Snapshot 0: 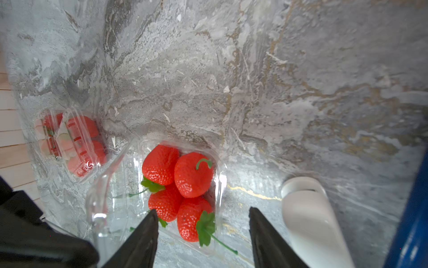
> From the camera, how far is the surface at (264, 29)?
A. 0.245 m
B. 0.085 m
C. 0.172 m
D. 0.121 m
D
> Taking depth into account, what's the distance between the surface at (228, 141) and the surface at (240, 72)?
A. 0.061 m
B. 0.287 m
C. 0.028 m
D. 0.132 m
A
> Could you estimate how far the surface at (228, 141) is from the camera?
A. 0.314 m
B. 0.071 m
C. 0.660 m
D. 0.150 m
D
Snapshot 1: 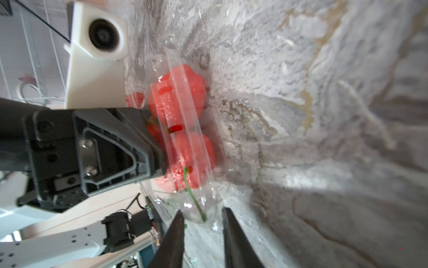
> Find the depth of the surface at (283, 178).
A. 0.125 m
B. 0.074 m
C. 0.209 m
B
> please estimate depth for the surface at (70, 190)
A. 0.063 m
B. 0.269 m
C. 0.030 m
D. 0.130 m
D
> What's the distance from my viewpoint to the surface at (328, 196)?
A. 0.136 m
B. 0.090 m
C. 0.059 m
C
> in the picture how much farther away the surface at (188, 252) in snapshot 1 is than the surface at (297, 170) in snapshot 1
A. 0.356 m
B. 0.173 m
B
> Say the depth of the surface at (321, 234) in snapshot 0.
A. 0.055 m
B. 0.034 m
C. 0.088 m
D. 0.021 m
C
